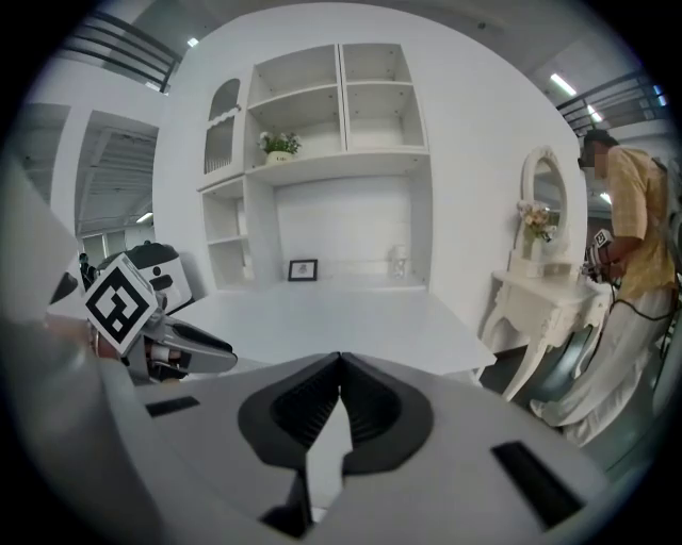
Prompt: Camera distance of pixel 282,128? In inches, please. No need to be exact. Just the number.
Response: 25

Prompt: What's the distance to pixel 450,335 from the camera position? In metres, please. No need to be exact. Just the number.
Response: 0.32

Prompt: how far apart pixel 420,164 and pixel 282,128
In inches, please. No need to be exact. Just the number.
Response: 27

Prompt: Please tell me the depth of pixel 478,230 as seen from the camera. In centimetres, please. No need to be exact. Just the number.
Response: 70

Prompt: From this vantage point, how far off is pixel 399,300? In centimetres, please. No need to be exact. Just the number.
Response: 52

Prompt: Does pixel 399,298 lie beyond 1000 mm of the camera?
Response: No.

